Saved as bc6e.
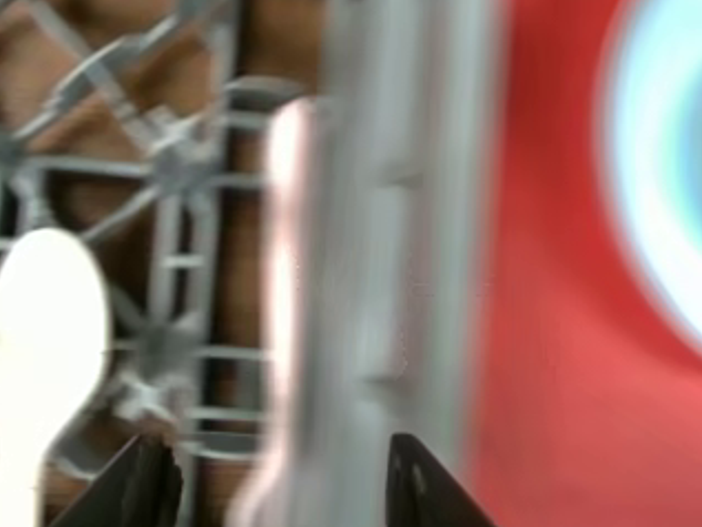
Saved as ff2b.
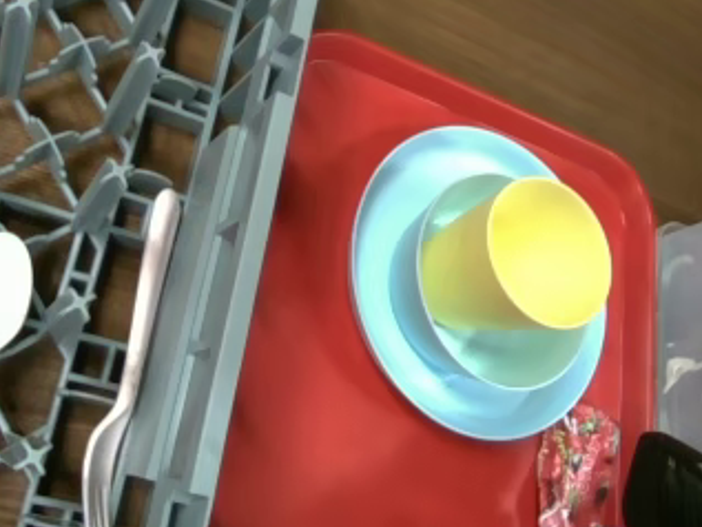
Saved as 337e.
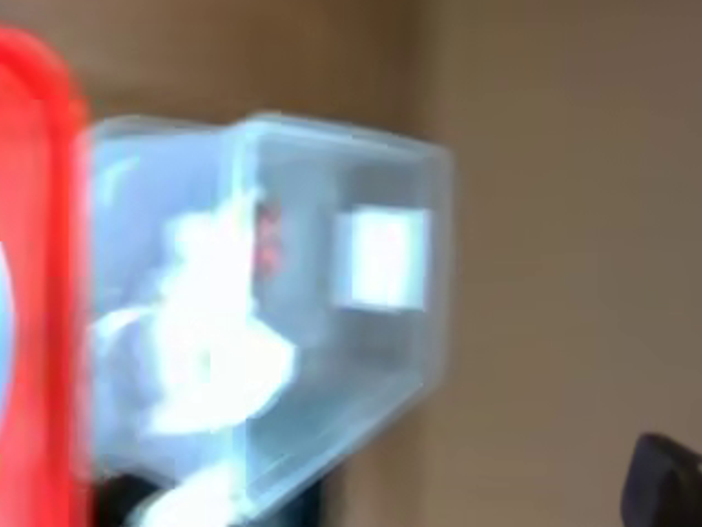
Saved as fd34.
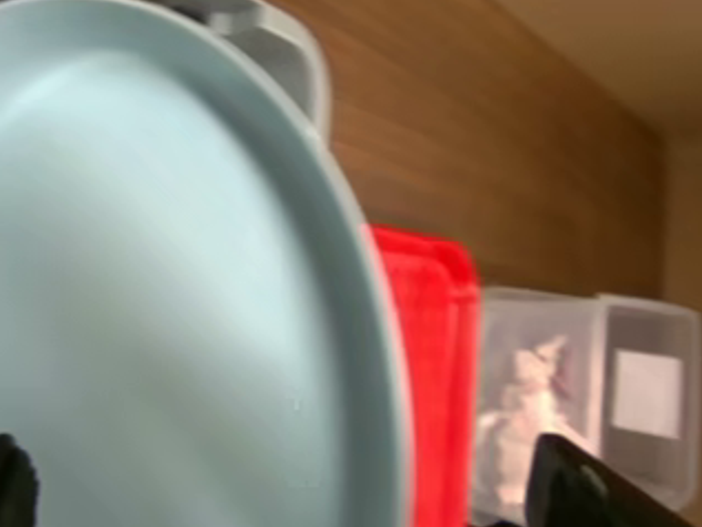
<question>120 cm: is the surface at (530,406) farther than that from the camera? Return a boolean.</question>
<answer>False</answer>
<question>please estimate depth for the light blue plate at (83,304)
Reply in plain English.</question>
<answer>15.4 cm.</answer>
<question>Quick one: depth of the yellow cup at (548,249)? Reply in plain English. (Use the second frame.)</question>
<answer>It's 35.9 cm away.</answer>
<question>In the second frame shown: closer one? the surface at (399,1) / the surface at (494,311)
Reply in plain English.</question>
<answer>That would be the surface at (494,311).</answer>
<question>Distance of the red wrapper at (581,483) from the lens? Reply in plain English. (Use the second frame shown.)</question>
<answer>Close to 45.5 cm.</answer>
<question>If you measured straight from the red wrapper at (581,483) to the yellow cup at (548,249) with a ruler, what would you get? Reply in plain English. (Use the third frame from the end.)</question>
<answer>Straight line: 17.4 cm.</answer>
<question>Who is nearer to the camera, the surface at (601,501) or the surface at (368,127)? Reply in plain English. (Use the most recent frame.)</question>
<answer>Closer: the surface at (601,501)</answer>
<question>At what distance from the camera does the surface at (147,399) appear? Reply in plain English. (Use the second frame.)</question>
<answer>Estimated at 30.9 cm.</answer>
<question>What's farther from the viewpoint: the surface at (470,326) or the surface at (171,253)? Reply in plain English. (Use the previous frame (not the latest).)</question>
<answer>The surface at (470,326) is the more distant one.</answer>
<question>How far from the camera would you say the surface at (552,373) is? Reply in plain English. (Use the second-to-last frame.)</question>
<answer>It's about 82.4 cm away.</answer>
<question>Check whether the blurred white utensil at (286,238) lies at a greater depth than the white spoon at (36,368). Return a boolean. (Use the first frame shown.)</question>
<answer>True</answer>
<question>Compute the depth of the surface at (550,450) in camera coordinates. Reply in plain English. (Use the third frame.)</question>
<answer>83.5 cm, roughly.</answer>
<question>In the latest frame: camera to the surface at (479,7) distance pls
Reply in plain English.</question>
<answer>The surface at (479,7) sits about 57.4 cm away.</answer>
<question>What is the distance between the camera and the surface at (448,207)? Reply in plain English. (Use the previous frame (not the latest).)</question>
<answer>The depth is 85.3 cm.</answer>
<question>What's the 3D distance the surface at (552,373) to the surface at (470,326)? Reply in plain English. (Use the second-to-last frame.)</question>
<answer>They're about 10.1 cm apart.</answer>
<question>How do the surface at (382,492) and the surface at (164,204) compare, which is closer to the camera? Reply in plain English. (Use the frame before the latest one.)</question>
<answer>The surface at (164,204) is in front.</answer>
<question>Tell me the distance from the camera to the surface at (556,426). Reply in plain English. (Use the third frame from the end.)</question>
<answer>About 45.5 cm from the camera.</answer>
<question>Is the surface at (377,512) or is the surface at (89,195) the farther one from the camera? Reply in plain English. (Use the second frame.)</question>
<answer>I think the surface at (377,512).</answer>
